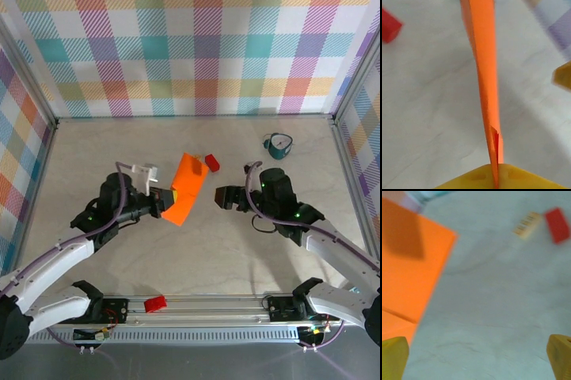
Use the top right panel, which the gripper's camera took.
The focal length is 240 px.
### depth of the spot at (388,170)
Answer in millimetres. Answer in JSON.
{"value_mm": 283}

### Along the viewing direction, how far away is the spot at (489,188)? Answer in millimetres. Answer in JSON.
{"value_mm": 72}

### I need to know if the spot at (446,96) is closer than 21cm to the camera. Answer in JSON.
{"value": false}

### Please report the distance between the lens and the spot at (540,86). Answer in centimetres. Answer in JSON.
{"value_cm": 53.0}

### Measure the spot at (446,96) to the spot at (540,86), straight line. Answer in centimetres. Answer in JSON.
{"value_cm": 24.5}

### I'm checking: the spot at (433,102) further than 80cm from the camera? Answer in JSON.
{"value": false}

